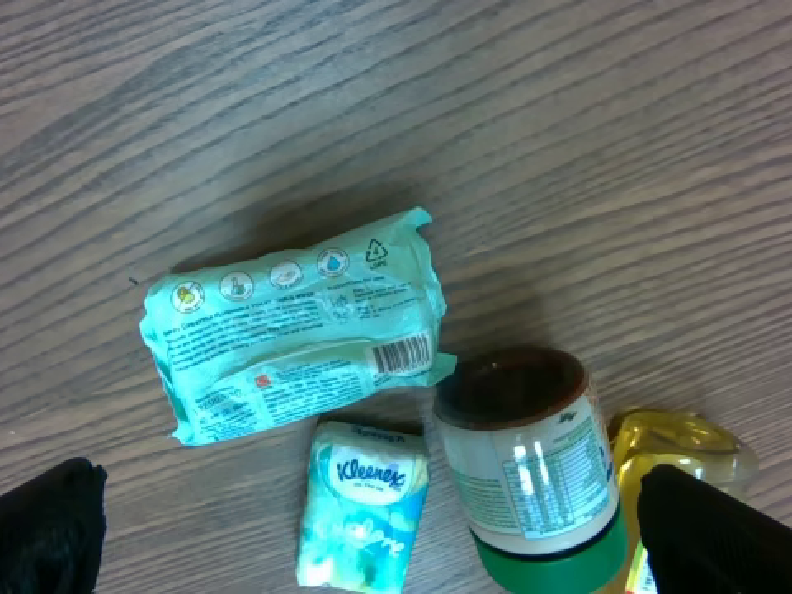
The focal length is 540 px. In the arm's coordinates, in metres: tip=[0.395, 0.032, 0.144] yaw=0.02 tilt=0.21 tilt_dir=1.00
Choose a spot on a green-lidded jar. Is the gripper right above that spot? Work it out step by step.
Green-lidded jar: pixel (515, 410)
Where the gripper would land: (350, 301)
Offset right in the picture ≈ 0.060 m
Offset up in the picture ≈ -0.035 m
Picture right, in the arm's axes = (cos(yaw), sin(yaw)) = (cos(0.02), sin(0.02)) = (1.000, 0.020)
Picture up, in the arm's axes = (-sin(yaw), cos(yaw)) = (-0.020, 1.000)
Move = offset right × picture right + offset up × picture up = 0.060 × (1.000, 0.020) + (-0.035) × (-0.020, 1.000) = (0.061, -0.034) m
Target = tip + move = (0.395, 0.032) + (0.061, -0.034) = (0.456, -0.002) m
Length of the move = √(0.061² + (-0.034)²) = 0.070 m
Lined up (within 0.02 m)? 0.070 ≥ 0.02, so no
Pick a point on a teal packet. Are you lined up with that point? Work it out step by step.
Teal packet: pixel (292, 330)
Where the gripper would land: (350, 301)
Offset right in the picture ≈ -0.023 m
Offset up in the picture ≈ -0.012 m
Picture right, in the arm's axes = (cos(yaw), sin(yaw)) = (cos(0.02), sin(0.02)) = (1.000, 0.020)
Picture up, in the arm's axes = (-sin(yaw), cos(yaw)) = (-0.020, 1.000)
Move = offset right × picture right + offset up × picture up = -0.023 × (1.000, 0.020) + (-0.012) × (-0.020, 1.000) = (-0.023, -0.012) m
Target = tip + move = (0.395, 0.032) + (-0.023, -0.012) = (0.372, 0.020) m
Length of the move = √((-0.023)² + (-0.012)²) = 0.026 m
Lined up (within 0.02 m)? 0.026 ≥ 0.02, so no
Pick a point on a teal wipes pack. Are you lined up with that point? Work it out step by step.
Teal wipes pack: pixel (368, 476)
Where the gripper would land: (350, 301)
Offset right in the picture ≈ 0.006 m
Offset up in the picture ≈ -0.077 m
Picture right, in the arm's axes = (cos(yaw), sin(yaw)) = (cos(0.02), sin(0.02)) = (1.000, 0.020)
Picture up, in the arm's axes = (-sin(yaw), cos(yaw)) = (-0.020, 1.000)
Move = offset right × picture right + offset up × picture up = 0.006 × (1.000, 0.020) + (-0.077) × (-0.020, 1.000) = (0.008, -0.077) m
Target = tip + move = (0.395, 0.032) + (0.008, -0.077) = (0.403, -0.045) m
Length of the move = √(0.008² + (-0.077)²) = 0.077 m
Lined up (within 0.02 m)? 0.077 ≥ 0.02, so no
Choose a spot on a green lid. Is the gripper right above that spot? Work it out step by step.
Green lid: pixel (527, 570)
Where the gripper would land: (350, 301)
Offset right in the picture ≈ 0.066 m
Offset up in the picture ≈ -0.101 m
Picture right, in the arm's axes = (cos(yaw), sin(yaw)) = (cos(0.02), sin(0.02)) = (1.000, 0.020)
Picture up, in the arm's axes = (-sin(yaw), cos(yaw)) = (-0.020, 1.000)
Move = offset right × picture right + offset up × picture up = 0.066 × (1.000, 0.020) + (-0.101) × (-0.020, 1.000) = (0.068, -0.100) m
Target = tip + move = (0.395, 0.032) + (0.068, -0.100) = (0.463, -0.068) m
Length of the move = √(0.068² + (-0.100)²) = 0.121 m
Lined up (within 0.02 m)? 0.121 ≥ 0.02, so no
